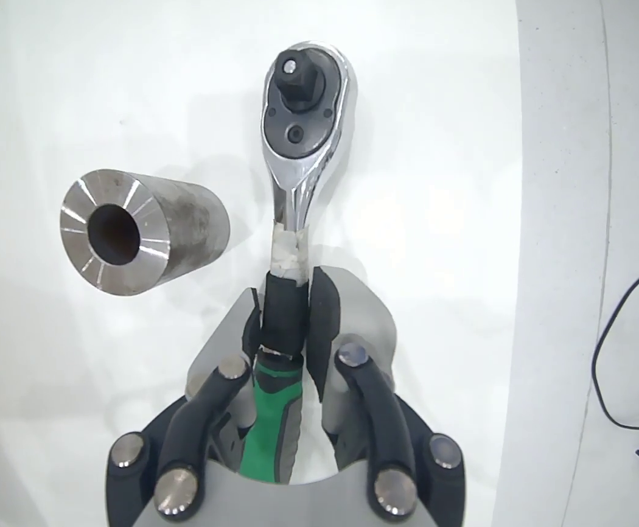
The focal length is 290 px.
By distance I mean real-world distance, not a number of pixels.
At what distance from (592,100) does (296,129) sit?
86.6 cm

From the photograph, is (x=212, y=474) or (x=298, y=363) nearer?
(x=212, y=474)

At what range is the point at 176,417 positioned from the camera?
6.6 centimetres

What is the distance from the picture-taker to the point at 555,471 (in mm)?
805

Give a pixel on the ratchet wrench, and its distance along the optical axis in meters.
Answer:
(306,115), 0.089 meters

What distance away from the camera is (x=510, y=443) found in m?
0.795

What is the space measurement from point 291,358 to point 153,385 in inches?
3.86

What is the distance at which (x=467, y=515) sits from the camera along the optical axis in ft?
0.533

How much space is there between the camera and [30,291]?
0.151 meters

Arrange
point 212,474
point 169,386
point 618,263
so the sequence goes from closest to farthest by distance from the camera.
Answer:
point 212,474
point 169,386
point 618,263

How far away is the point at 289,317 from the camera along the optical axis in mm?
112

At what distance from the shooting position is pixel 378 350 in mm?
93

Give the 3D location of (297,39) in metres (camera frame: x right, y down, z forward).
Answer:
(-0.009, -0.090, 0.117)

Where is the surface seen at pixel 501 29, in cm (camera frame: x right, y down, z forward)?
(7.0, -9.0, 11.2)

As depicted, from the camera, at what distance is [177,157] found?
0.130m

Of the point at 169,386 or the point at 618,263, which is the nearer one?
the point at 169,386

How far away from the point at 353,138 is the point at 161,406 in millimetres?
173
